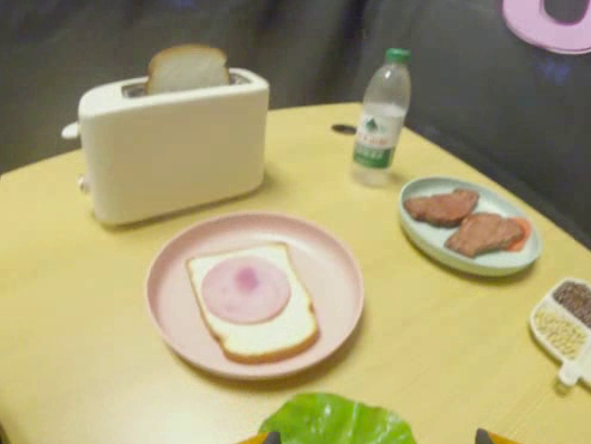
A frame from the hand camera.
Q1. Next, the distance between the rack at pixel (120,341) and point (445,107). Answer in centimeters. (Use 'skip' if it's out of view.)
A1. skip

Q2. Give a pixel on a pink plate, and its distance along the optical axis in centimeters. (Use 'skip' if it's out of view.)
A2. (323,259), 40.3 centimeters

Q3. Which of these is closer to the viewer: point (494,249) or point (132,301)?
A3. point (132,301)

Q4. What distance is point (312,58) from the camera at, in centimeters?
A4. 93.5

